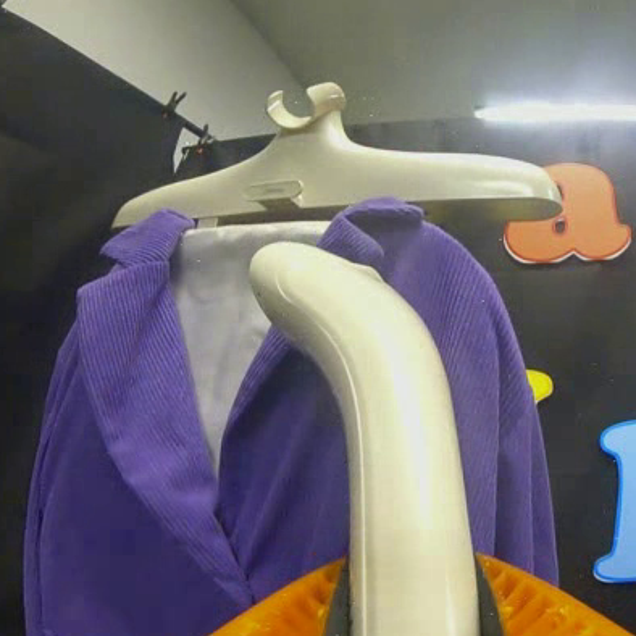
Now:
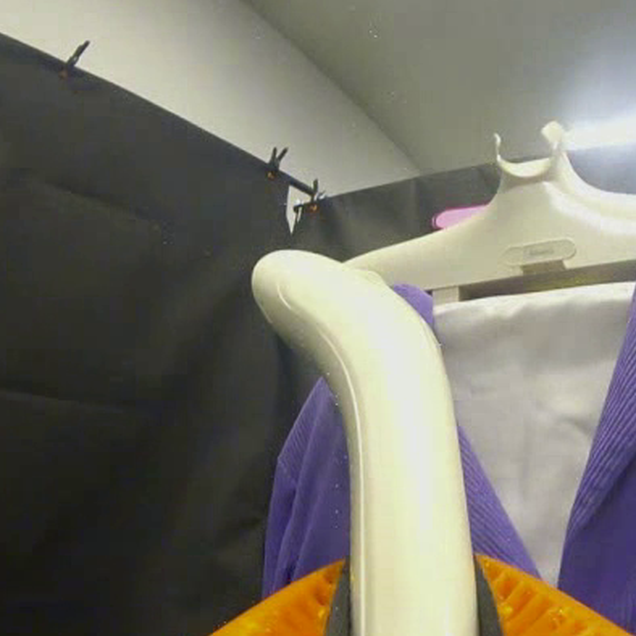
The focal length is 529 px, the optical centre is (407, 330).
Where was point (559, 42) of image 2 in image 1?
[495, 21]
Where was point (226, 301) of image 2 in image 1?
[97, 229]
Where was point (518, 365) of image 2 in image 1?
[233, 284]
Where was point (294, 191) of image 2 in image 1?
[186, 133]
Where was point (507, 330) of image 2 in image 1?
[229, 253]
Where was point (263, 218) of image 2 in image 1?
[151, 157]
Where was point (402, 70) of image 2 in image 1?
[335, 30]
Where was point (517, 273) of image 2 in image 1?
[260, 208]
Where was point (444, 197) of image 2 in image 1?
hidden
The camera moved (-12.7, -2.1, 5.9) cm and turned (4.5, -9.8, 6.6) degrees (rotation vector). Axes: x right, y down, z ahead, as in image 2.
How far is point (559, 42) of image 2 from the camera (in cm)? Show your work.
Match in image 1: (495, 21)
Lens distortion: too large to triangulate
Depth ≈ 215.4 cm
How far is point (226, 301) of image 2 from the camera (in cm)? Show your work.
Match in image 1: (97, 229)
Lens distortion: too large to triangulate
Depth ≈ 100.4 cm
